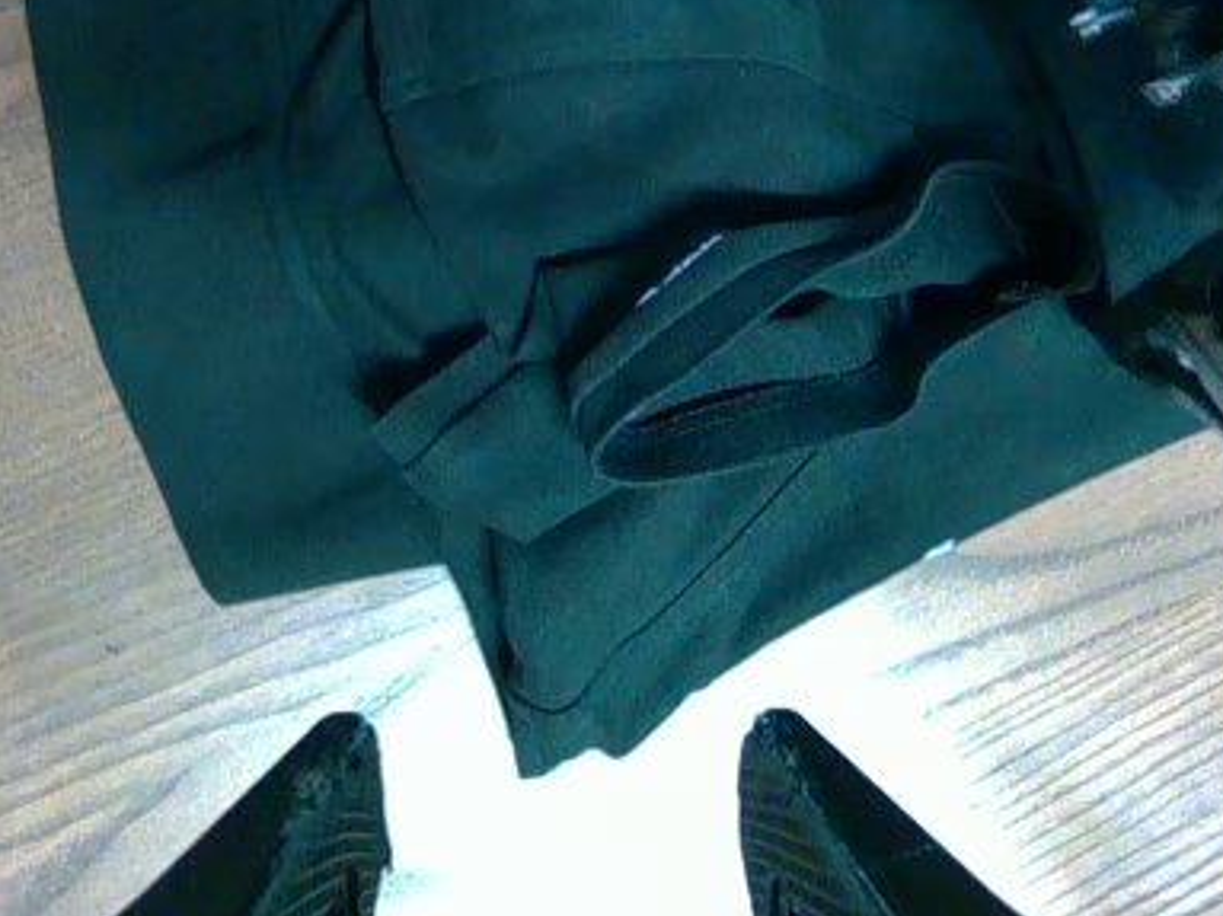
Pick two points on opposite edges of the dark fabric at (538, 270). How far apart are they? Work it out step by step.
Actual size ≈ 27.3 cm
Edge pixels: (137, 431), (1036, 73)
Size in the image = √((1036 − 137)² + (431 − 73)²) = 968 px
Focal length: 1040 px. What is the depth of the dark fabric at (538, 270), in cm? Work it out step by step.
Depth = focal length × actual size / size in the image = 1040 × 27.3 / 968 = 29.3 cm
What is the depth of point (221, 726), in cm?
28.9
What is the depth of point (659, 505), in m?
0.275
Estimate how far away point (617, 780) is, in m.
0.298
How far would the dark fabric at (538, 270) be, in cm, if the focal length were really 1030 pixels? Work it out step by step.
Depth = focal length × actual size / size in the image = 1030 × 27.3 / 968 = 29.0 cm
